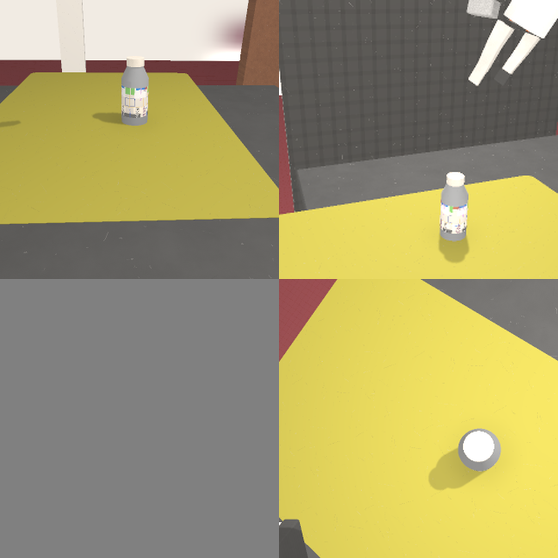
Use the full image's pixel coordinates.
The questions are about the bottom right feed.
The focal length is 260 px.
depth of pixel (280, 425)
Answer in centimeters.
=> The camera is 45.3 centimeters from pixel (280, 425).
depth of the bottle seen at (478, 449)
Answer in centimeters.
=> The camera is 25.2 centimeters from the bottle seen at (478, 449).
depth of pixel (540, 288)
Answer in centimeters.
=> The camera is 39.1 centimeters from pixel (540, 288).
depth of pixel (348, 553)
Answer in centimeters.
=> The camera is 37.8 centimeters from pixel (348, 553).
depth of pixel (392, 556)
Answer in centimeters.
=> The camera is 36.1 centimeters from pixel (392, 556).
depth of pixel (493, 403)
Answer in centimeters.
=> The camera is 37.2 centimeters from pixel (493, 403).
